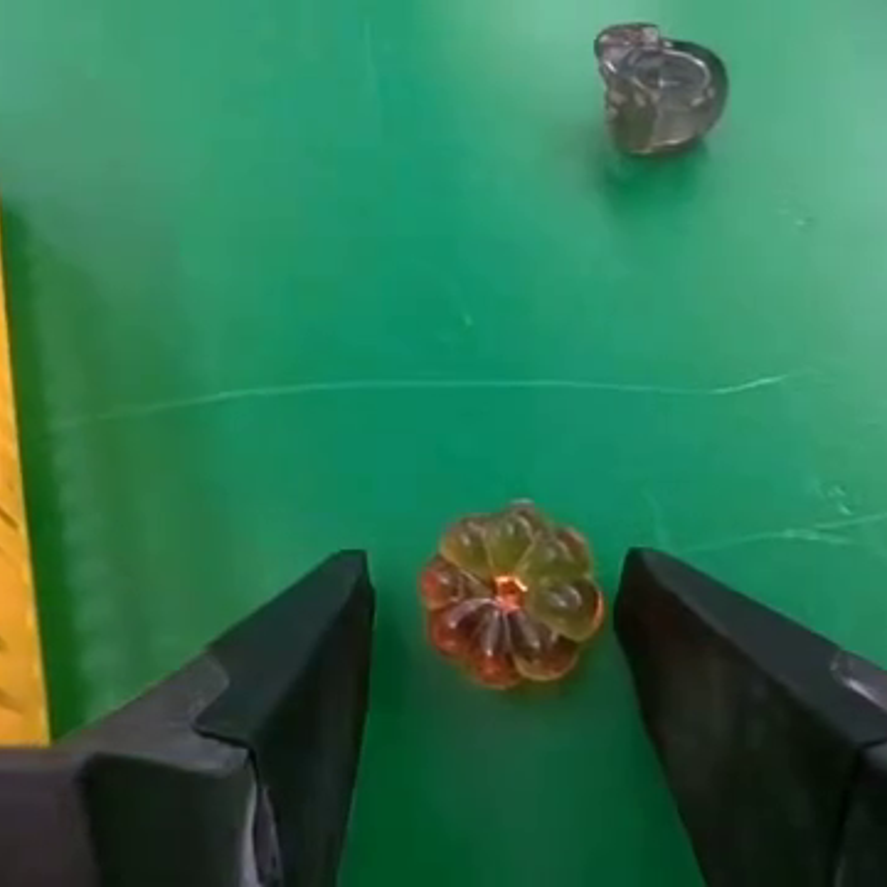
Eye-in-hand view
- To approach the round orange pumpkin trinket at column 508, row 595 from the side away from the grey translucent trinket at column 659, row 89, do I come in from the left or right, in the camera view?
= left
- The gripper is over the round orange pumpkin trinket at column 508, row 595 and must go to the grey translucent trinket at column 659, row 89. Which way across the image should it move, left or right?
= right
